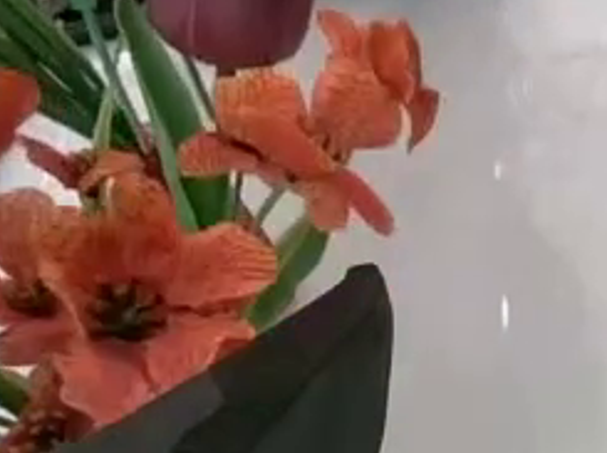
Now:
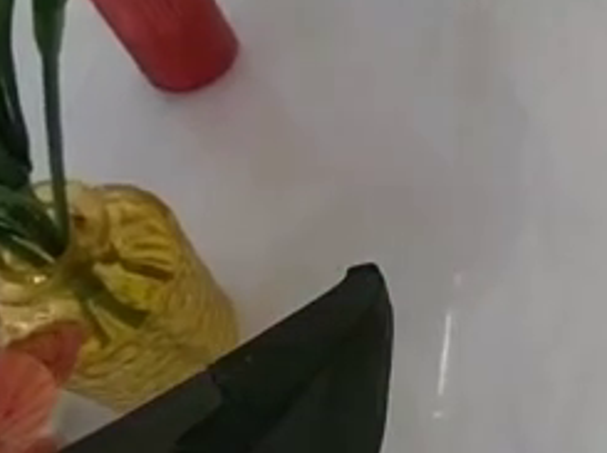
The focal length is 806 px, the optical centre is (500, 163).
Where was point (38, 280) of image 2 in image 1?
out of view
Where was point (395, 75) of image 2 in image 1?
[464, 311]
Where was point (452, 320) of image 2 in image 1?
out of view
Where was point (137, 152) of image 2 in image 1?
hidden
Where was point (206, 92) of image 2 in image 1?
hidden
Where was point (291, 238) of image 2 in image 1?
out of view
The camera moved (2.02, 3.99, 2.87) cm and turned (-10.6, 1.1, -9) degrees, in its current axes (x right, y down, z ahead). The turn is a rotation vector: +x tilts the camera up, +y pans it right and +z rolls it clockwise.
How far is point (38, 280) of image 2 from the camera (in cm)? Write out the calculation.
Match in image 1: out of view, so can't triangulate
Depth by eye: about 25.3 cm
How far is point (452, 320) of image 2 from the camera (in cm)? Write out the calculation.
Match in image 1: out of view, so can't triangulate
Depth by eye: about 33.4 cm
